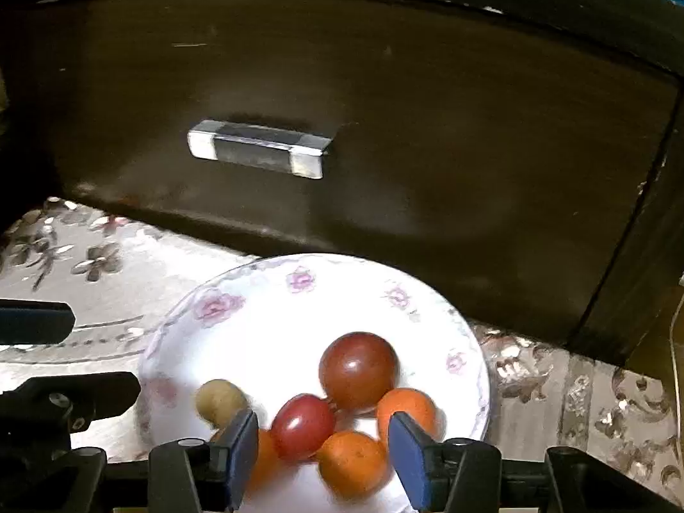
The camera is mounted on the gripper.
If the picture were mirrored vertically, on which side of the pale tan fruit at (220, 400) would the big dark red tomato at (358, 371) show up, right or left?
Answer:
right
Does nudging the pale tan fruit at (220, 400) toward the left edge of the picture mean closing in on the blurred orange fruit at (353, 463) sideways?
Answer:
no
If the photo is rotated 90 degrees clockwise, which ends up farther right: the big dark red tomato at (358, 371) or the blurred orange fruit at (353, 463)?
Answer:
the big dark red tomato
